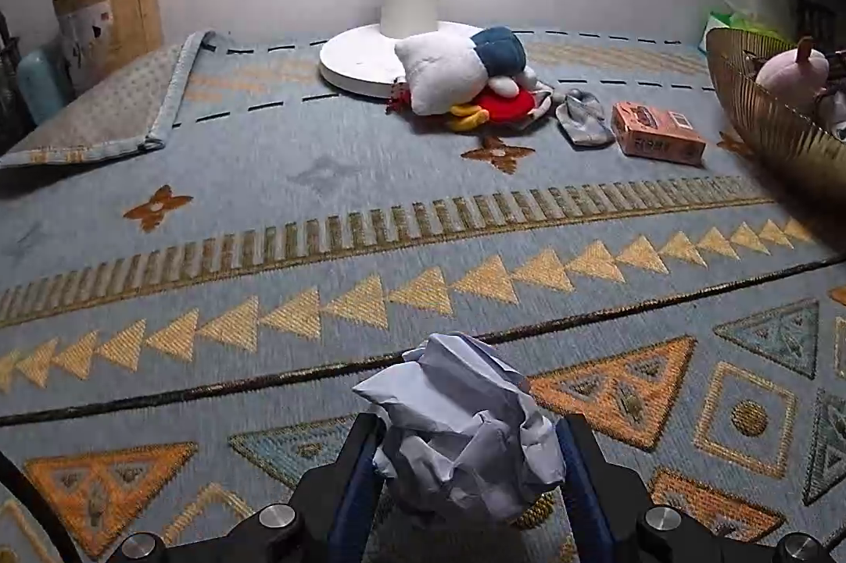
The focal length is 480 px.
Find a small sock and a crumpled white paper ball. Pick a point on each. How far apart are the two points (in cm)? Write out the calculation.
Small sock: at (582, 120), depth ≈ 29.2 cm
Crumpled white paper ball: at (461, 429), depth ≈ 9.9 cm
Difference in the image plane ≈ 16.4 cm
Depth difference = 29.2 - 9.9 = 19.3 cm
Straight-line distance = √(difference in the image plane² + depth difference²) = √(16.4² + 19.3²) = 25.3 cm
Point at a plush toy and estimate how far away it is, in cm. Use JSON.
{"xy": [464, 74], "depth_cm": 26.2}
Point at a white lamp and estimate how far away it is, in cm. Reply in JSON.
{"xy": [410, 15], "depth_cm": 34.3}
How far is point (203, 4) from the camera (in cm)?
33.0
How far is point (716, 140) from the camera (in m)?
0.323
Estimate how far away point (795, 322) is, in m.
0.203
